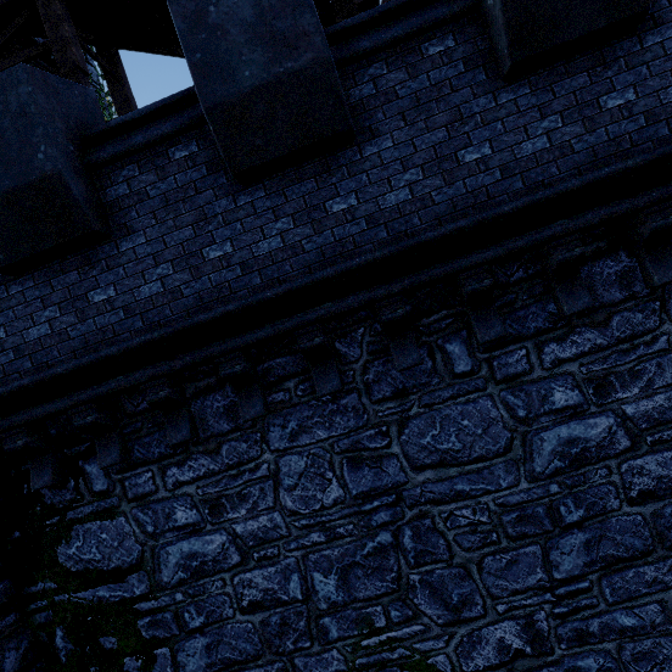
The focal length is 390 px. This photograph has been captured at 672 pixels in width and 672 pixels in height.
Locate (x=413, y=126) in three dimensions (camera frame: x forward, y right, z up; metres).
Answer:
(4.26, 0.84, 2.25)

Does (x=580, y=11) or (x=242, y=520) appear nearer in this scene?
(x=580, y=11)

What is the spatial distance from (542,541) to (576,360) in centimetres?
221

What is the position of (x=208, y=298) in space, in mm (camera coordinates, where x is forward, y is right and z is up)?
(4554, -1448, 414)

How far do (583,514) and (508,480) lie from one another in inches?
37.6

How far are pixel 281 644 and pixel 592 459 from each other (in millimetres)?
4541

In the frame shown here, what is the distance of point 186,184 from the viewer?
460 centimetres

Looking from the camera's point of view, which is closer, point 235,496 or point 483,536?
point 483,536

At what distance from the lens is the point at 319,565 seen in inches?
191

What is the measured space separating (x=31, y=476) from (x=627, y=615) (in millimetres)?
7662

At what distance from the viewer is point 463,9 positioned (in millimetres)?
4122

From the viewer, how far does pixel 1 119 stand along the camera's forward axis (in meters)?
4.33

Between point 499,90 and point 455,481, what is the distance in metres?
4.39

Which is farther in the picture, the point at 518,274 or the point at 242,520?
the point at 242,520

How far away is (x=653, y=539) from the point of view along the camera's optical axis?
4318 mm

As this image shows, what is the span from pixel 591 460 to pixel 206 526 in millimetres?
4862

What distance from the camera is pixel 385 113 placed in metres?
4.30

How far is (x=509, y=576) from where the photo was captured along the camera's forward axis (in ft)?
14.9

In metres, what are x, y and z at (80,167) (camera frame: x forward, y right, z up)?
(4.61, -2.86, 1.89)

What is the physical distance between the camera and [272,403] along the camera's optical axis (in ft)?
16.3

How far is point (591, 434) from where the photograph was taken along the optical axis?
443 cm
